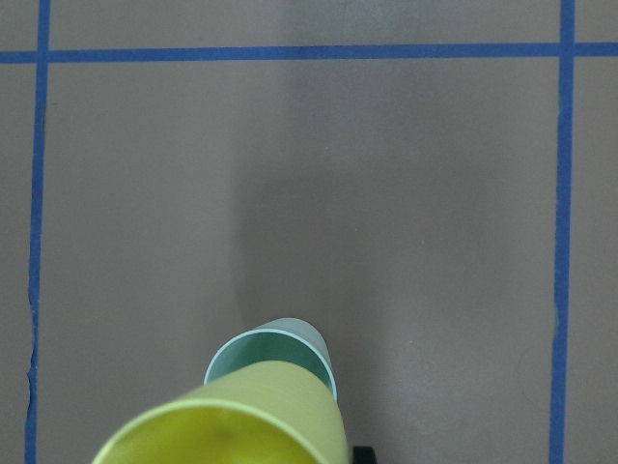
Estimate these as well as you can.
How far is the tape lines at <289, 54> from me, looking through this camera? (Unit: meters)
The depth is 0.327 m.

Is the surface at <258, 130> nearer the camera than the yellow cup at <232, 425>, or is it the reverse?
The yellow cup at <232, 425>.

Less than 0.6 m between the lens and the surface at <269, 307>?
yes

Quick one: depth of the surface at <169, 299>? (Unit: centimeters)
That's 33.7 cm.

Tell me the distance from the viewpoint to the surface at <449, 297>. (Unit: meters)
The surface at <449, 297> sits about 0.313 m away.

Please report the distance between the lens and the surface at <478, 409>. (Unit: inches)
Looks like 12.2 in.

